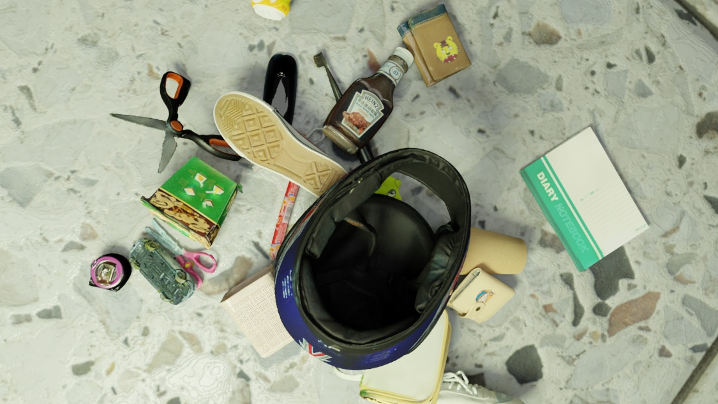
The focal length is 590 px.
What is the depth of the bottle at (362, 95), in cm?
94.6
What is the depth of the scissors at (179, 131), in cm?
87.6
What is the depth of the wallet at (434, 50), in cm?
98.2
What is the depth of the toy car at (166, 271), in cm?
91.9
